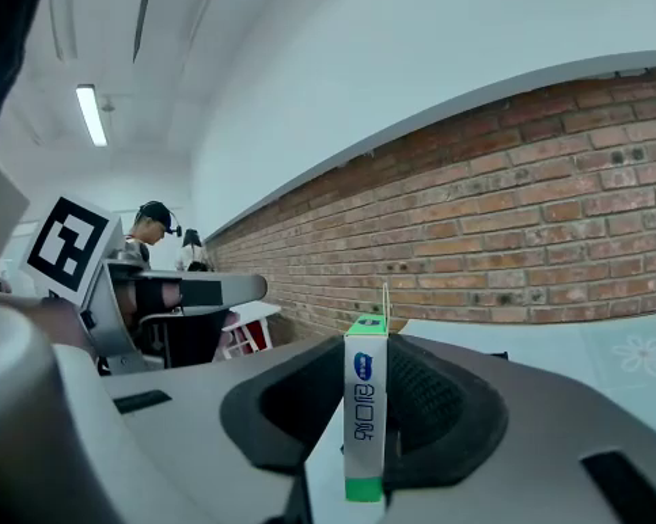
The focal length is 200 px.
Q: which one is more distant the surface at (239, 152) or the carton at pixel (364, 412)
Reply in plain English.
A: For the surface at (239, 152) versus the carton at pixel (364, 412), the deeper object is the surface at (239, 152).
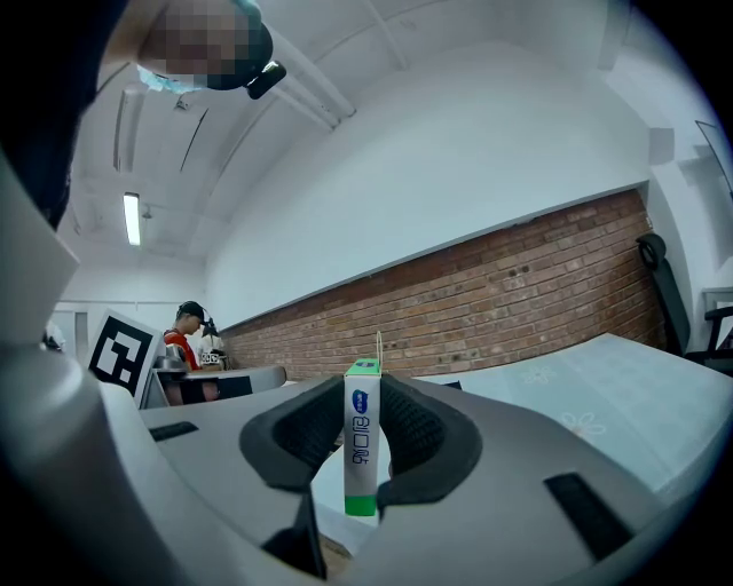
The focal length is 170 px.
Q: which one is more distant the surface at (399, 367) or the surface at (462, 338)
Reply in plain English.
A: For the surface at (399, 367) versus the surface at (462, 338), the deeper object is the surface at (399, 367).
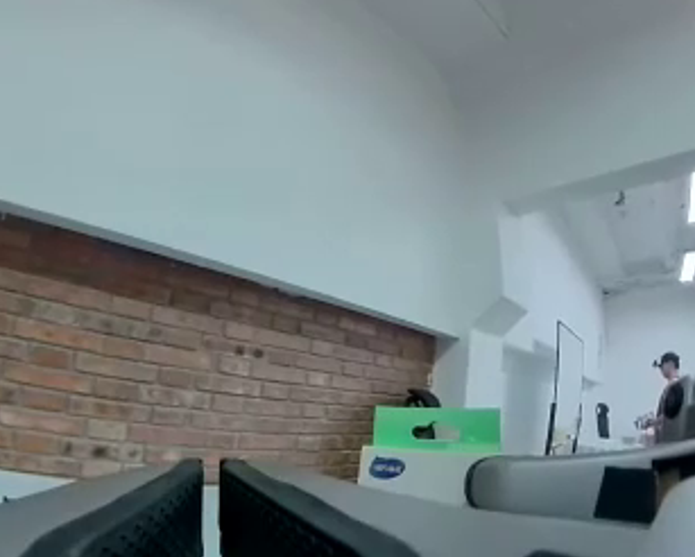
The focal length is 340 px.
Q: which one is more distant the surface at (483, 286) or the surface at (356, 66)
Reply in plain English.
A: For the surface at (483, 286) versus the surface at (356, 66), the deeper object is the surface at (483, 286).
